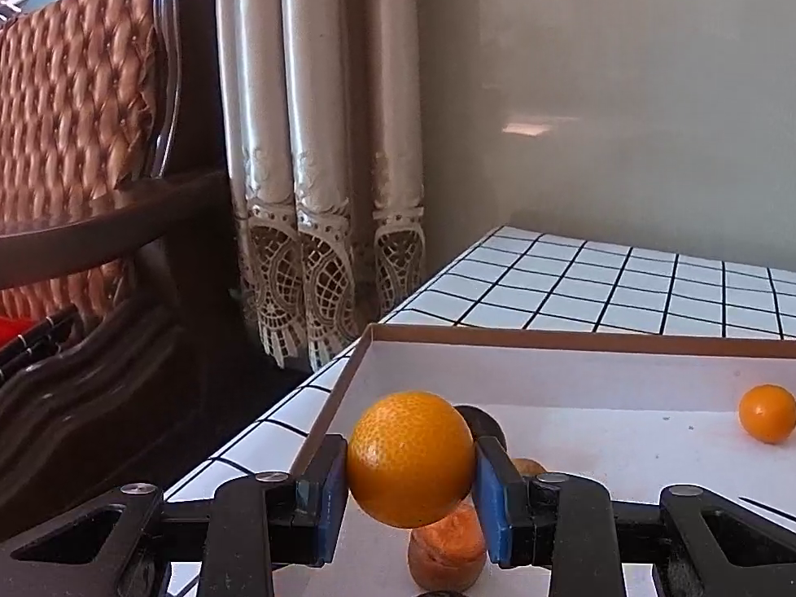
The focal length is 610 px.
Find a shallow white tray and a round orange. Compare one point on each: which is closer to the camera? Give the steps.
Shallow white tray: pixel (640, 416), depth: about 31.2 cm
Round orange: pixel (409, 463), depth: about 13.4 cm
Compare the depths: 13.4 < 31.2
Answer: round orange
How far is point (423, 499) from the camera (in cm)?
13.2
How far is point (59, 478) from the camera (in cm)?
52.3
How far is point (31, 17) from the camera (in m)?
0.760
